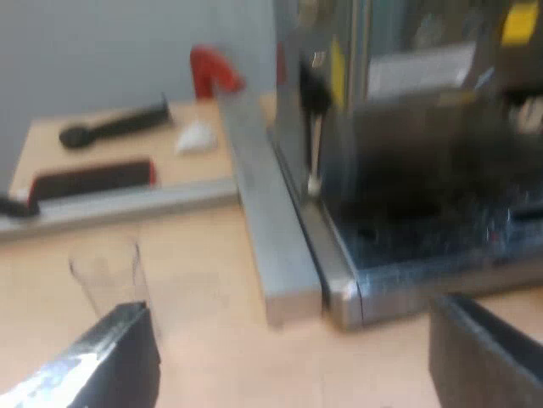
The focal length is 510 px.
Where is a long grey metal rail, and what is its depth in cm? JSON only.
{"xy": [271, 246], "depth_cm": 48.8}
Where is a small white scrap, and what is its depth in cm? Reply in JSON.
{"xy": [195, 138], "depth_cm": 69.1}
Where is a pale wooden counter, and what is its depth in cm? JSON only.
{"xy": [212, 340], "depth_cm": 47.0}
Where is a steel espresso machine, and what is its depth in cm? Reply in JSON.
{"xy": [407, 127], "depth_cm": 51.5}
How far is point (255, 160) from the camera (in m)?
0.597
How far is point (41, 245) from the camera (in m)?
0.570
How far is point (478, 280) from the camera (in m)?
0.464
